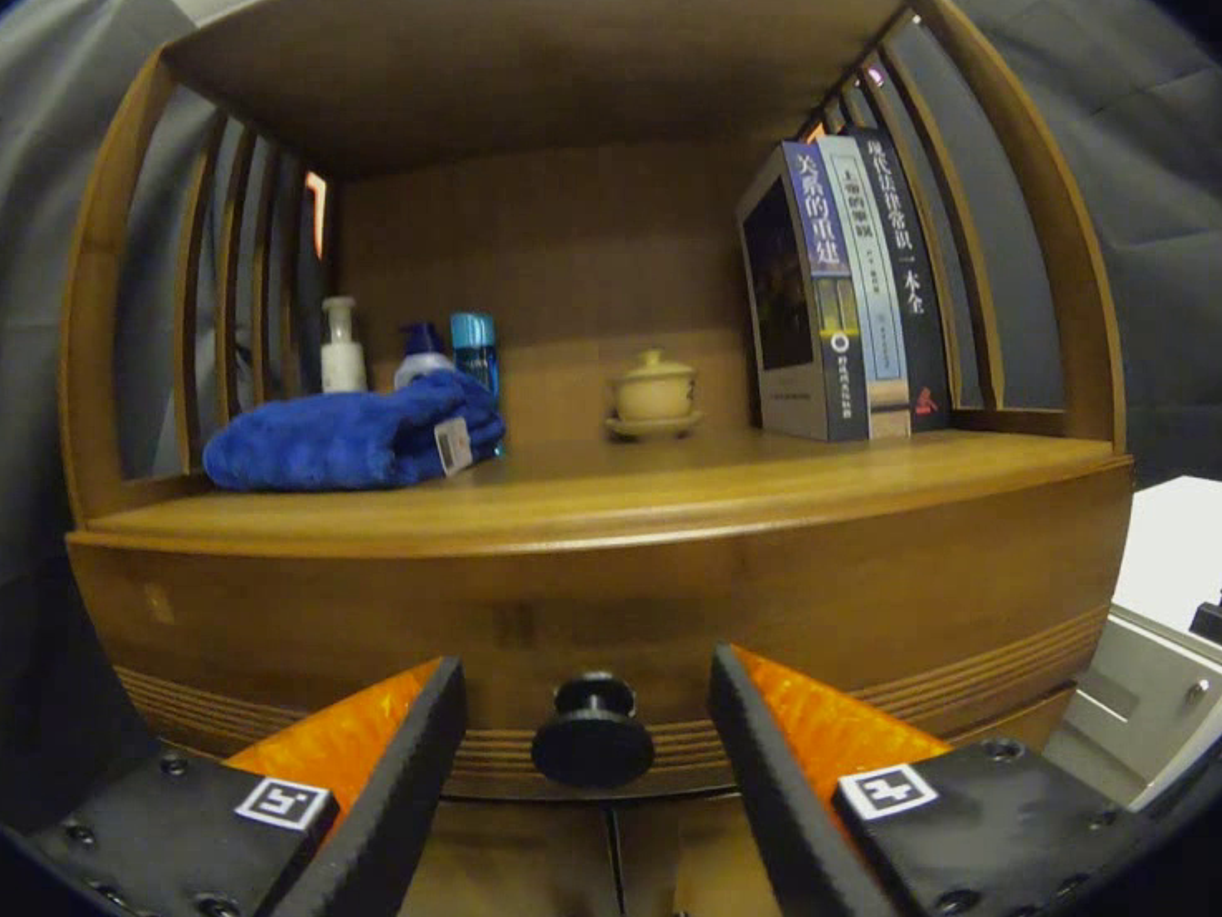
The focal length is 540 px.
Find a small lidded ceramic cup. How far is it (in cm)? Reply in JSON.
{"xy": [650, 393], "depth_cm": 46.7}
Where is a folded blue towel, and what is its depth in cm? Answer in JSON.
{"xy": [349, 438], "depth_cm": 29.3}
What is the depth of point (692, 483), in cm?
25.0
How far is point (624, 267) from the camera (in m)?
0.56
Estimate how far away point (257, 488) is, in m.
0.32
